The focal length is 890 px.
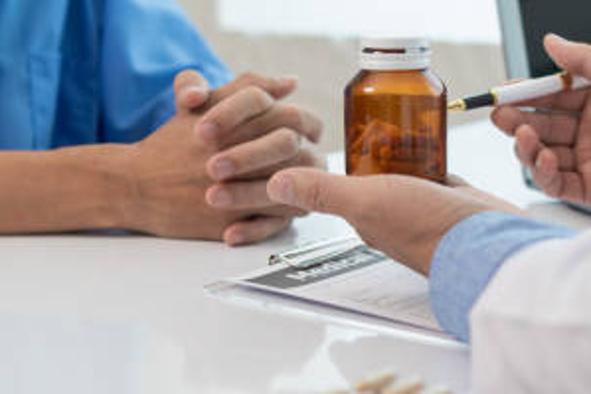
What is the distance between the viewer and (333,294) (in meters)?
0.67

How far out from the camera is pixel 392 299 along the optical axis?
65cm

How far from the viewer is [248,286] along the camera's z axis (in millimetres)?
702

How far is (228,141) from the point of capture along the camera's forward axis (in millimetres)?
899

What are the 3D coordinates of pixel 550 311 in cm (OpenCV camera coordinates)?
(12, 5, 41)

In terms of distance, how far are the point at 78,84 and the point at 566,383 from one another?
103 cm

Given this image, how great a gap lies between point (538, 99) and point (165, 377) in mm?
580

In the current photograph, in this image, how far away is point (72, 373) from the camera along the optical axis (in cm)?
55

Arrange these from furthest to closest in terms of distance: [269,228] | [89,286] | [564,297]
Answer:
1. [269,228]
2. [89,286]
3. [564,297]

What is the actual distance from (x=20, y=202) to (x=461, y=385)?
21.4 inches

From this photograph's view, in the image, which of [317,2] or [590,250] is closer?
[590,250]

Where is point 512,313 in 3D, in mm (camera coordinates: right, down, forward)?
(109, 59, 436)

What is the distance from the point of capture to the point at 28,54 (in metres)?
1.25

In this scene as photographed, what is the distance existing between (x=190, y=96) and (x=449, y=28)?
1.48m

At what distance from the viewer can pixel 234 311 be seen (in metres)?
0.65

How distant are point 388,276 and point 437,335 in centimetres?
13

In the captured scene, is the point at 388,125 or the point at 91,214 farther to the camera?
the point at 91,214

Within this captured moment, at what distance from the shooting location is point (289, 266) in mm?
748

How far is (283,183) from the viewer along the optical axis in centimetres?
68

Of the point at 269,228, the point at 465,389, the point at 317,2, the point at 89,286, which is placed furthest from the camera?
the point at 317,2

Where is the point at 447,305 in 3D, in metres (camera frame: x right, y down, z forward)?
(0.09, 0.07, 0.55)

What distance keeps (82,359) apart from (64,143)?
31.8 inches

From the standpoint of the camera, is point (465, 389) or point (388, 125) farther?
point (388, 125)
